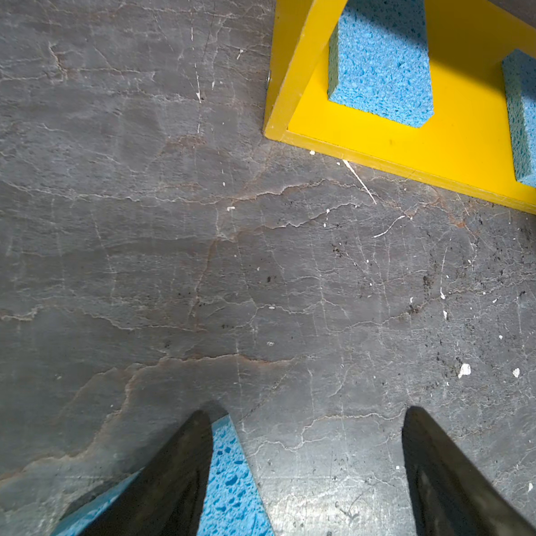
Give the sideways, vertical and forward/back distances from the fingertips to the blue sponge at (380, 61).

Should be 49 mm right, 108 mm up and 180 mm forward.

